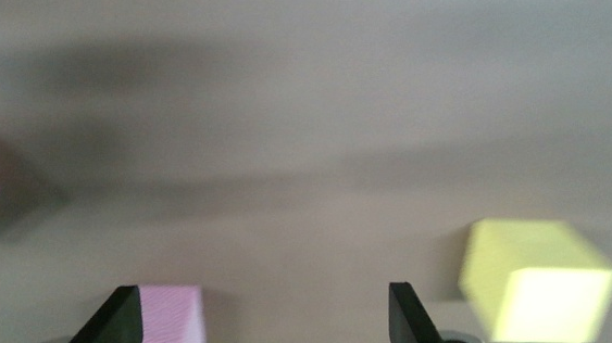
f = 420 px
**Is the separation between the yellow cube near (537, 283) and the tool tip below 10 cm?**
no

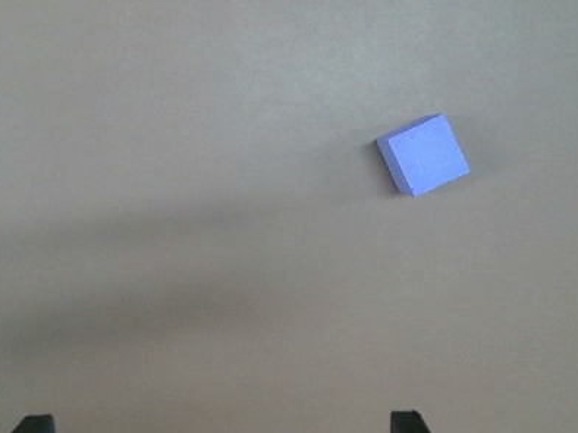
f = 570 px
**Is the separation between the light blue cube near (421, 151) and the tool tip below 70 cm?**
yes

